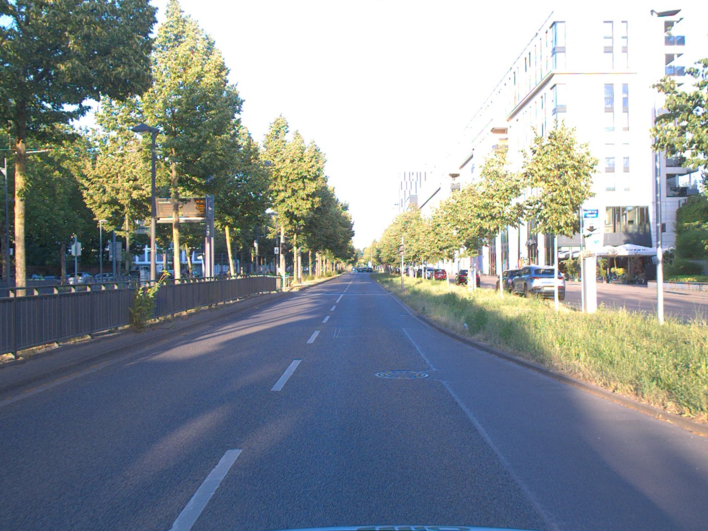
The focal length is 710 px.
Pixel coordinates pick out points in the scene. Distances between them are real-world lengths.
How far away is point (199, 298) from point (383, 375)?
12365mm

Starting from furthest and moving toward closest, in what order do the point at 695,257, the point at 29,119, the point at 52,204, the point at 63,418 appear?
the point at 52,204 → the point at 695,257 → the point at 29,119 → the point at 63,418

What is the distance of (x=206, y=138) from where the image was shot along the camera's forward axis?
68.0ft

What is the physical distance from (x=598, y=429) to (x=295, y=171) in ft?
142

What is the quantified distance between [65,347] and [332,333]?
689 centimetres

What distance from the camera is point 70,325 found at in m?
12.1

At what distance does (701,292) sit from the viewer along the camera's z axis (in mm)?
34707

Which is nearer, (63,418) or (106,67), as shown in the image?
(63,418)

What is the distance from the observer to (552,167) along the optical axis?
74.3 feet

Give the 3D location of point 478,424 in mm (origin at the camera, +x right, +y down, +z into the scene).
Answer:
(1213, 1471, 6924)

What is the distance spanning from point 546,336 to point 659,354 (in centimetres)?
320

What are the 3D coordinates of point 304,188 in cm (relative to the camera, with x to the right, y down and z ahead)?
(-345, -511, 4972)

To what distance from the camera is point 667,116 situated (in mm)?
12260

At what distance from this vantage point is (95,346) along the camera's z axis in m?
12.6

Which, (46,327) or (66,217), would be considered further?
(66,217)

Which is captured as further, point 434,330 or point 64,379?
point 434,330

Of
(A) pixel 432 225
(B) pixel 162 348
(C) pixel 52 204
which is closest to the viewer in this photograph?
(B) pixel 162 348

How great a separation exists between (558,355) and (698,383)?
151 inches

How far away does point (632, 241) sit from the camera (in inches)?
2756

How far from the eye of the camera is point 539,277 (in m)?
33.7

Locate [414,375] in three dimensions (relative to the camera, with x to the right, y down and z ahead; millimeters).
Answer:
(868, 1514, 10270)

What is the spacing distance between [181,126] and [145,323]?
26.2 ft

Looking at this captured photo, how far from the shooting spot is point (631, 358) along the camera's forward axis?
1029 cm
